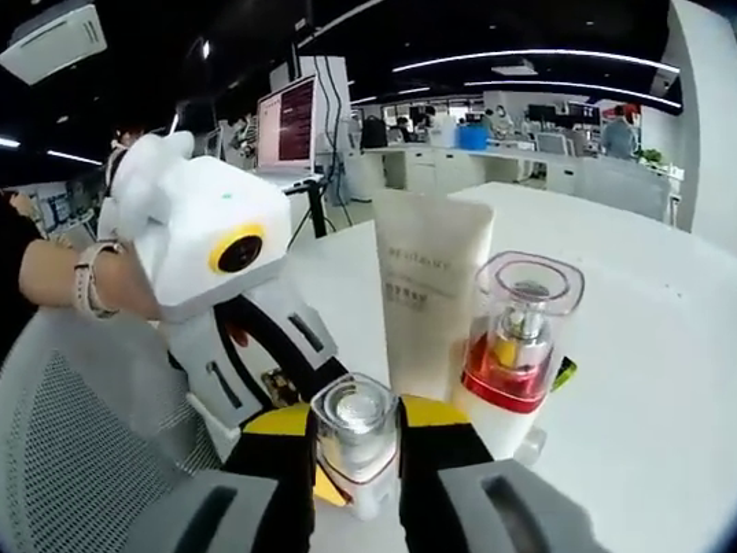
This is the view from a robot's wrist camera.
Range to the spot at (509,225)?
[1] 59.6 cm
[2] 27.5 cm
1
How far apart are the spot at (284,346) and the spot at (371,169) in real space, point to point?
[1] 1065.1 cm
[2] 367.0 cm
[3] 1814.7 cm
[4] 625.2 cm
2
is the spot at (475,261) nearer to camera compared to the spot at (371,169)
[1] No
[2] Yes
2
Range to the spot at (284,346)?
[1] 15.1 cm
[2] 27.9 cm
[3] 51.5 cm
1
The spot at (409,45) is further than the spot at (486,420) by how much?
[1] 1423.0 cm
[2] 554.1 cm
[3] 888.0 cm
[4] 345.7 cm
4
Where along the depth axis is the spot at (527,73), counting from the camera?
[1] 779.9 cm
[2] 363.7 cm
2
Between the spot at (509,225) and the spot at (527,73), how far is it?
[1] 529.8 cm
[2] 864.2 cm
1
